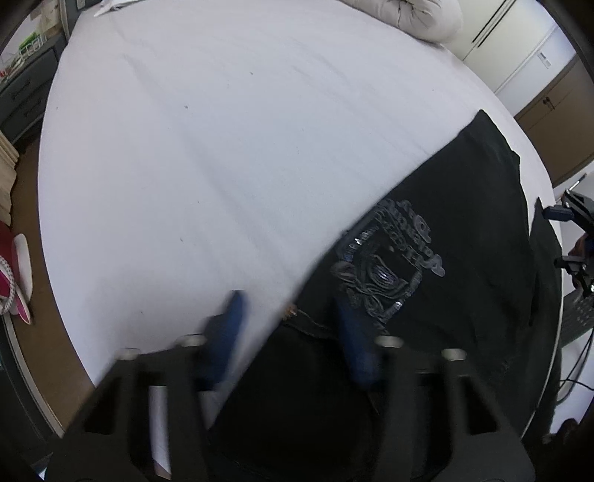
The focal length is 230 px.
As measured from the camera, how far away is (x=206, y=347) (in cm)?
7.3

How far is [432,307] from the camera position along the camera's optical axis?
144 mm

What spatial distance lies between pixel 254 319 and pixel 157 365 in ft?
0.231

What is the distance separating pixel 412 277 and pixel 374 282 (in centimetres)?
3.3

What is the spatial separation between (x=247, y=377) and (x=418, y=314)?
0.404 ft

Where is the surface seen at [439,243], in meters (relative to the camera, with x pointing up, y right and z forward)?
(-0.002, 0.124, 0.163)

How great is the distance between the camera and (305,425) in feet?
0.336

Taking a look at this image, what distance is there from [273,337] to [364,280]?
0.067 meters

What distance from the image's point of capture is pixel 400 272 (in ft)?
0.482

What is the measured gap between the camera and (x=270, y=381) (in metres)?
0.110

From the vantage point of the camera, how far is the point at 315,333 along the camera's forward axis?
12.4cm

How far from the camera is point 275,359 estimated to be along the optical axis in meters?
0.117

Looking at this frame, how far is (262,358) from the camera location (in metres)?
0.117

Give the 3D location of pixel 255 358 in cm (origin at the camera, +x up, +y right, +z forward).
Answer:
(-6.7, -2.0, 11.7)

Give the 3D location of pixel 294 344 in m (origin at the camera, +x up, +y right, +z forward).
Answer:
(-0.059, 0.002, 0.121)

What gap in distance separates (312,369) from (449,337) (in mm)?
116

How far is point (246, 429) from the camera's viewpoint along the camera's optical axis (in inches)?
3.83
